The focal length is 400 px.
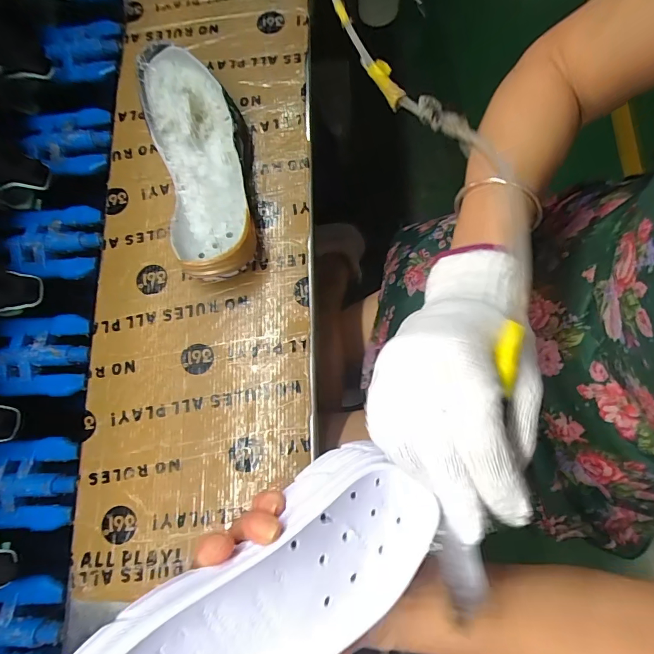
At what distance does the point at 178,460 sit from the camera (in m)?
0.395

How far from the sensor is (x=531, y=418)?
0.677ft

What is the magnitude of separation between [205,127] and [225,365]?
26.1cm

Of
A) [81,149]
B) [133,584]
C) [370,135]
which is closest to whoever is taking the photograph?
[133,584]

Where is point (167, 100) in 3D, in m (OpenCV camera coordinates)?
(-0.169, -0.241, 0.429)

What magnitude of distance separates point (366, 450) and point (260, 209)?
0.302 m

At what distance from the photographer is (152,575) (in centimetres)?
37.5

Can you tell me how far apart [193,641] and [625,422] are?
0.338 meters

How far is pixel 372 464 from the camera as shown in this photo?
0.802ft

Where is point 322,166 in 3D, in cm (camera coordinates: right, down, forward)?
(-1.2, -41.3, 103.4)

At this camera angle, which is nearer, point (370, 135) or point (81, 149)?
point (81, 149)

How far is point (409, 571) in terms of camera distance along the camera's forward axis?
0.244 meters

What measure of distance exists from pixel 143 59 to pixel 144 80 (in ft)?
0.060

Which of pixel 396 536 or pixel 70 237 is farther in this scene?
pixel 70 237

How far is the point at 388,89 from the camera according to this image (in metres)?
0.376

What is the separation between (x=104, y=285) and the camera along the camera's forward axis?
43.7 centimetres

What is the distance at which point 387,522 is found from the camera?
26.4 centimetres

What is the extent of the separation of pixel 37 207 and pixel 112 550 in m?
0.440

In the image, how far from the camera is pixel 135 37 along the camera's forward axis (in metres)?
0.508

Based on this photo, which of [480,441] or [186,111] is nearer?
[480,441]

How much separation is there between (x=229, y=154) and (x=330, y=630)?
16.78 inches

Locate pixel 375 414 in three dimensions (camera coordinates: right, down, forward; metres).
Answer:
(0.027, 0.048, 0.222)

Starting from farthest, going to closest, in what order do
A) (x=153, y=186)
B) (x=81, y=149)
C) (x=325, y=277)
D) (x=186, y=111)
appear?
(x=325, y=277)
(x=81, y=149)
(x=153, y=186)
(x=186, y=111)
